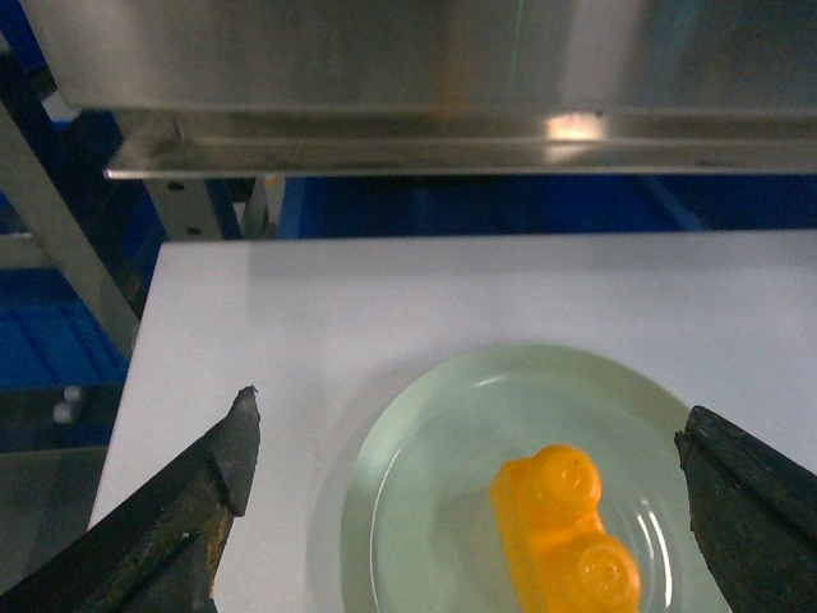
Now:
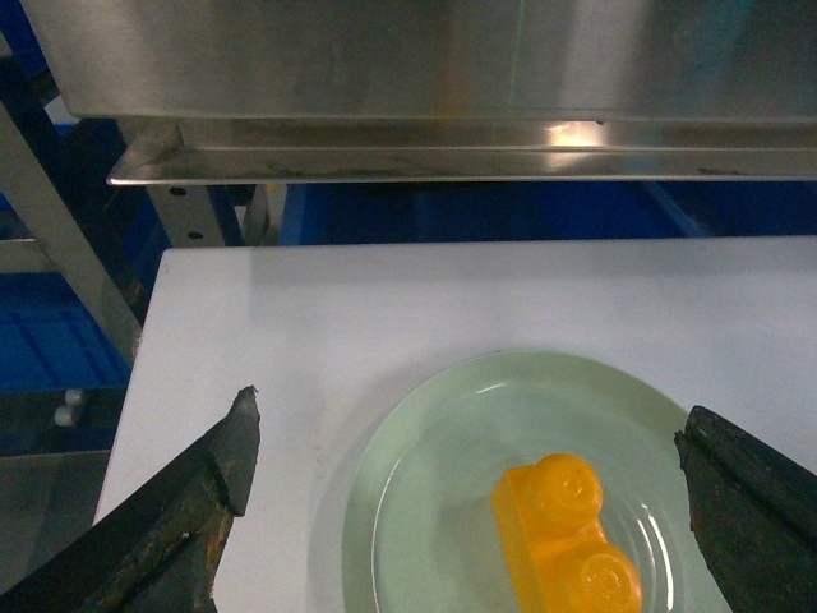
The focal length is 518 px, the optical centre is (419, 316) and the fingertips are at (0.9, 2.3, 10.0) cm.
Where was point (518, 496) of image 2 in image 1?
[516, 488]
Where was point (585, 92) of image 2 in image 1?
[584, 84]
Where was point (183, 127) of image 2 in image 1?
[180, 119]
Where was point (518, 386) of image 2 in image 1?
[517, 379]
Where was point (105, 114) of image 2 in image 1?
[101, 105]
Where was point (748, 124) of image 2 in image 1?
[749, 117]
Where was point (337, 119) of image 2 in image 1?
[335, 111]
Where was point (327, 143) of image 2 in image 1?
[325, 137]
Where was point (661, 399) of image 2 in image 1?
[662, 392]
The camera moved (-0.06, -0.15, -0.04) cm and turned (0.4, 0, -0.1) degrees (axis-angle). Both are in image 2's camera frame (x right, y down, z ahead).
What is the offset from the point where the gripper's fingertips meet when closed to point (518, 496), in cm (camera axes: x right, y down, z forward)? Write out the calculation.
Same point in image 1: (516, 488)
Lens distortion: small
With the camera's turn undone = (516, 488) rotated by (-0.4, 0, 0.1) degrees = (516, 492)
Disparity in y = 492 − 496 = -4 px, too small to triangulate
Estimated depth ≈ 18.8 cm
Right of the camera = (x − centre x) × depth / focal length = (518 − 419) × 18.8 / 518 = 3.6 cm
Down from the camera = (y − centre y) × depth / focal length = (496 − 316) × 18.8 / 518 = 6.5 cm
Offset = (right, down, depth) − fingertips = (3.6, 6.5, 18.8) − (0.9, 2.3, 10.0) = (2.7, 4.2, 8.8) cm
Is that point where the fingertips would close? no
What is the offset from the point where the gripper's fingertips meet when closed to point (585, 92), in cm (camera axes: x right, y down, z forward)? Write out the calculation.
Same point in image 1: (584, 84)
Lens distortion: small
With the camera's turn undone = (584, 84) rotated by (-0.4, 0, 0.1) degrees = (584, 89)
Disparity in y = 89 − 92 = -3 px, too small to triangulate
Estimated depth ≈ 22.1 cm
Right of the camera = (x − centre x) × depth / focal length = (585 − 419) × 22.1 / 518 = 7.1 cm
Down from the camera = (y − centre y) × depth / focal length = (92 − 316) × 22.1 / 518 = -9.6 cm
Offset = (right, down, depth) − fingertips = (7.1, -9.6, 22.1) − (0.9, 2.3, 10.0) = (6.2, -11.9, 12.1) cm
Is that point where the fingertips would close? no
